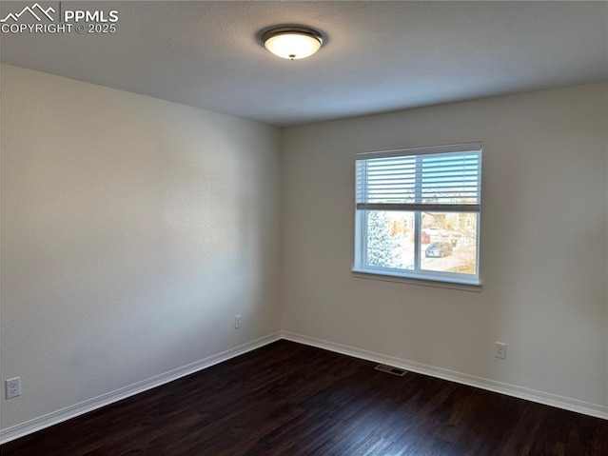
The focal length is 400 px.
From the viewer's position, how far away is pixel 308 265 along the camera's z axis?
4590 millimetres

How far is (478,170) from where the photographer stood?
347 centimetres

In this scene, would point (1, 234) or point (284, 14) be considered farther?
point (1, 234)

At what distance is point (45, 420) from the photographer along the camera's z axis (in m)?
2.79

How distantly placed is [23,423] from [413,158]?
12.1 ft

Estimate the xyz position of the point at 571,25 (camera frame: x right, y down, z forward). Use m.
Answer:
(1.33, -1.01, 2.01)

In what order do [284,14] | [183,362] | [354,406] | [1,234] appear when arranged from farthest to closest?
1. [183,362]
2. [354,406]
3. [1,234]
4. [284,14]

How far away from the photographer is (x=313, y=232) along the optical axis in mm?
4531

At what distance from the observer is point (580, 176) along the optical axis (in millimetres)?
3006

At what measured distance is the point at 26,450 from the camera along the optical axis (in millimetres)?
2508

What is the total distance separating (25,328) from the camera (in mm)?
2701

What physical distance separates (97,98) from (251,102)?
3.97 ft

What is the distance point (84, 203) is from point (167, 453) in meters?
1.83

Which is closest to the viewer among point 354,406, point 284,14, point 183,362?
point 284,14

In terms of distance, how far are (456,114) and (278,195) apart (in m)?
2.12

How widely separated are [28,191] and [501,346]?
3.77 metres

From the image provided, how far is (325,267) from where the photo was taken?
4.45 metres

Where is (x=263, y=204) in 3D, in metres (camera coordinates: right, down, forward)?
(-0.46, -0.27, 4.53)

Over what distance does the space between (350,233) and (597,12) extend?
8.99 feet

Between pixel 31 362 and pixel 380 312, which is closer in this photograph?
pixel 31 362

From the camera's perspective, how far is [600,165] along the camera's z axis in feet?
9.63

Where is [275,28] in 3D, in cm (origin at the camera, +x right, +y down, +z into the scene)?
(-15, -102, 206)

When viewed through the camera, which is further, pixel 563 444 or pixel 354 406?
pixel 354 406
